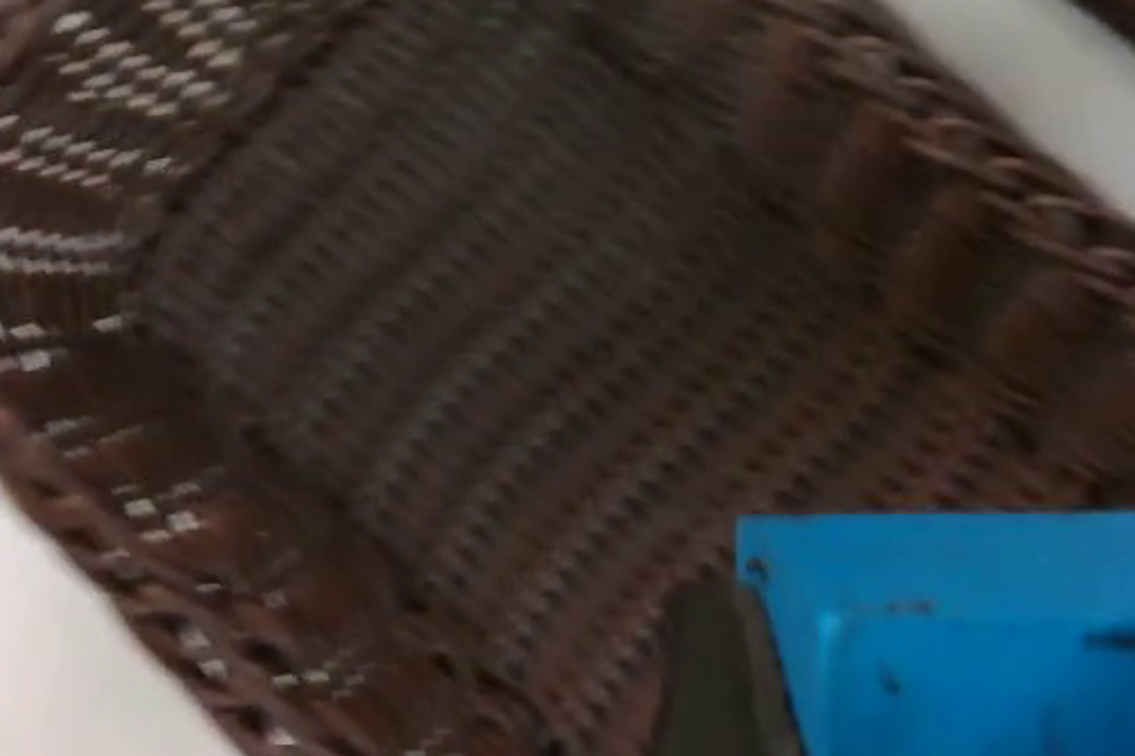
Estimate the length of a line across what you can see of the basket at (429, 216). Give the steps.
Actual size ≈ 18.7 cm
Edge pixels: (163, 663), (874, 7)
Size in pixels = √((874 - 163)² + (663 - 7)²) = 967 px
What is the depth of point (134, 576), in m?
0.267
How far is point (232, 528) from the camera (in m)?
0.284
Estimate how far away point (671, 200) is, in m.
0.321
